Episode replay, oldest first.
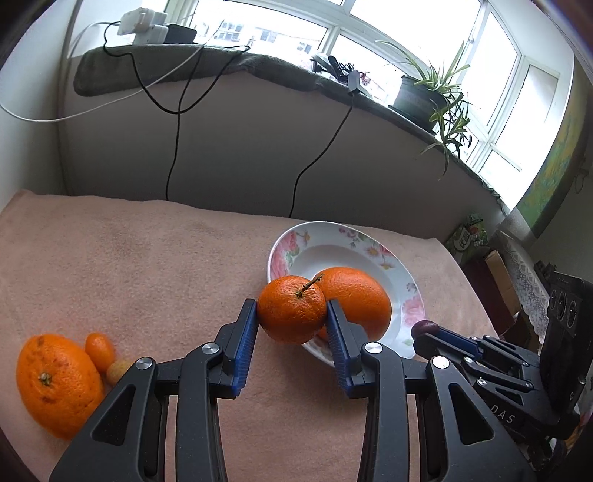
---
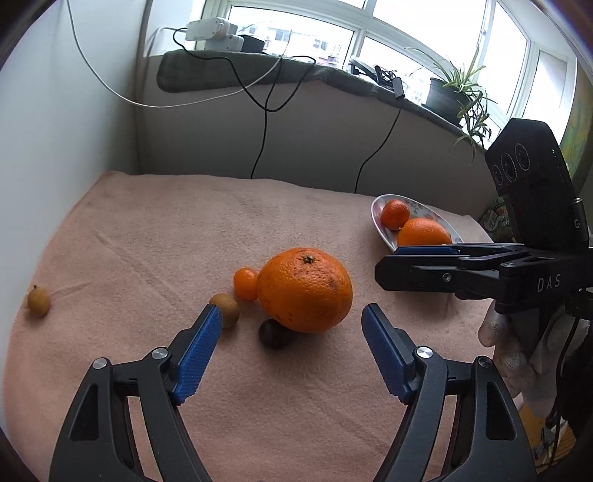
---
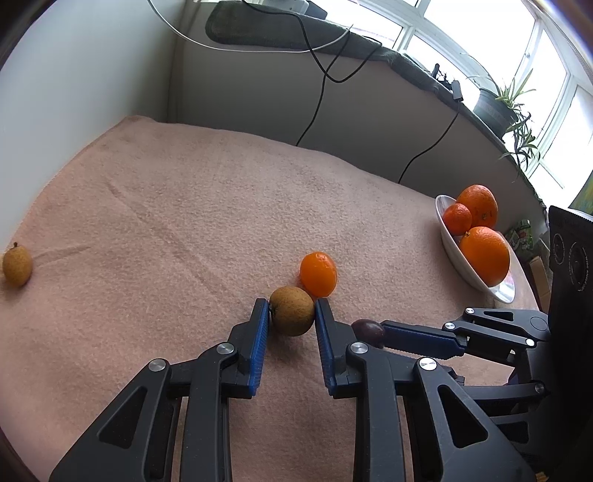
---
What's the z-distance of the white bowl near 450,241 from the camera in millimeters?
200
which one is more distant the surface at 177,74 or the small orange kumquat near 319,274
surface at 177,74
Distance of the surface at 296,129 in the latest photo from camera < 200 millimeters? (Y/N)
N
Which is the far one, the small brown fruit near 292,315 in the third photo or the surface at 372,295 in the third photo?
surface at 372,295 in the third photo
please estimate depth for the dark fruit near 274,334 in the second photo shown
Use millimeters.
163
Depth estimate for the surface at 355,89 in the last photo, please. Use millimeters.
317
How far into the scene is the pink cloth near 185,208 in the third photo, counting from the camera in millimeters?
156
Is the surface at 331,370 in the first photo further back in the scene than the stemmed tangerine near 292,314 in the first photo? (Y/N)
Y
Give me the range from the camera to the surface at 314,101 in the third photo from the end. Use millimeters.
322
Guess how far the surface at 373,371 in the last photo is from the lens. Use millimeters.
65
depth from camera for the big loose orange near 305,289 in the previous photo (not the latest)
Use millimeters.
146
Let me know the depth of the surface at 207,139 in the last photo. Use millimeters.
224
